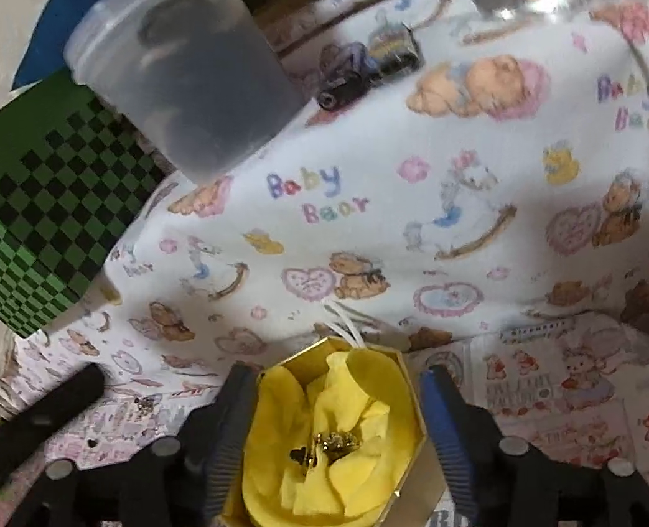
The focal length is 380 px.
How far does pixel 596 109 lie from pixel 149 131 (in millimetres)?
199

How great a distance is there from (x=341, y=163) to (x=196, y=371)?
21.7 cm

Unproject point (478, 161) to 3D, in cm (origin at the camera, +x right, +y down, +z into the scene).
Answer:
(5.4, -3.7, 12.5)

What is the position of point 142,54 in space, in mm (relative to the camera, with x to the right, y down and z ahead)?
(-81, -92, 136)

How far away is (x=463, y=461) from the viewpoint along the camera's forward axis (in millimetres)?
71

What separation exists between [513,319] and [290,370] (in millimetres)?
130

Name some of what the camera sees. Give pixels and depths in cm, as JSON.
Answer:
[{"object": "gold hexagonal box", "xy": [404, 514], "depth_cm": 12.7}, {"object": "small trinket", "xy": [148, 402], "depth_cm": 34.0}, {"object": "translucent plastic cup", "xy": [193, 66], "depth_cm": 14.5}]

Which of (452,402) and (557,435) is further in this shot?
(557,435)

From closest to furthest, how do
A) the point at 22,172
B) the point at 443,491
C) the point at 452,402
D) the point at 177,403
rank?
the point at 452,402, the point at 443,491, the point at 22,172, the point at 177,403

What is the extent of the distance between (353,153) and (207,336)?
16.0 centimetres

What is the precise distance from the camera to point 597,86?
0.314ft

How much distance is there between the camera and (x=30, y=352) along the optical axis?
1.155ft

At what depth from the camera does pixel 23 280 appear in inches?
7.87

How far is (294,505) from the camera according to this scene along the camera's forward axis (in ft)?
0.54

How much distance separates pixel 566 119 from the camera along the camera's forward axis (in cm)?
10.7

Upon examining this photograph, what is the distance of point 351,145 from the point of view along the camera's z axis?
0.440 ft

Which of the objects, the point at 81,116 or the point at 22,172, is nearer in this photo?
the point at 22,172

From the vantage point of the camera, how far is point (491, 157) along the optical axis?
12.3 cm
